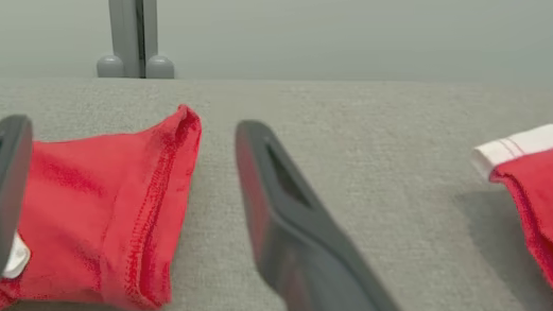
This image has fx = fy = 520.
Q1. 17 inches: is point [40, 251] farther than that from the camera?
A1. no

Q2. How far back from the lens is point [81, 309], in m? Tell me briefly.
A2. The depth of point [81, 309] is 0.216 metres.

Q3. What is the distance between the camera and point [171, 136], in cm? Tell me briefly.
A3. From where the picture was taken, point [171, 136] is about 25.9 centimetres away.

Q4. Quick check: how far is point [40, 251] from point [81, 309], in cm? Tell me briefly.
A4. Measured point to point, point [40, 251] and point [81, 309] are 3.5 centimetres apart.

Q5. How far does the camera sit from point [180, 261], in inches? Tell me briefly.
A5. In this image, the depth of point [180, 261] is roughly 9.6 inches.

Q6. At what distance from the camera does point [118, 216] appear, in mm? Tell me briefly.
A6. Relative to the camera, point [118, 216] sits at a depth of 207 millimetres.

